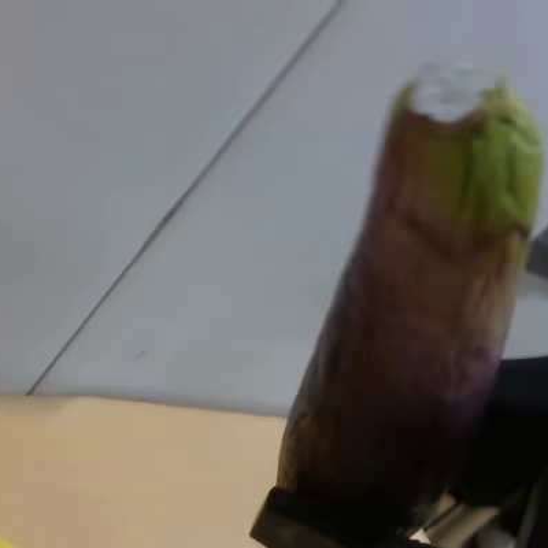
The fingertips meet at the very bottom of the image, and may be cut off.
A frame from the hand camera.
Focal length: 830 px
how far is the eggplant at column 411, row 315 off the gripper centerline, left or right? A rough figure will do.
Right 4 centimetres.
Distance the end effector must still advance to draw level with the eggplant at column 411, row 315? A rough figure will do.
Roughly 5 centimetres.
